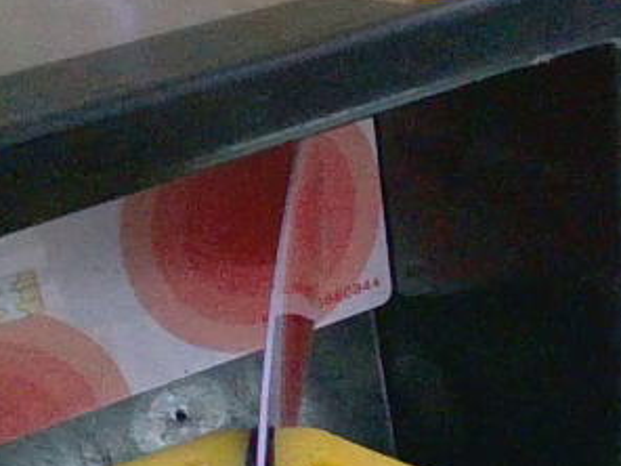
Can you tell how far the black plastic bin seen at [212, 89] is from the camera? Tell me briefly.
Maybe 0.079 m.
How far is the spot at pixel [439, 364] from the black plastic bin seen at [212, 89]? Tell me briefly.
Roughly 0.104 m in a straight line.
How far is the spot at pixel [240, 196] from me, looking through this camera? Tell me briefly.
Close to 0.153 m.
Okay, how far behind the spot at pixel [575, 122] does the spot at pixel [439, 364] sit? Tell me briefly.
Roughly 0.059 m.
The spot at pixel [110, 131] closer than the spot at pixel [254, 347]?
Yes.
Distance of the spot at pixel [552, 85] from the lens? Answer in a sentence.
It's 0.111 m away.
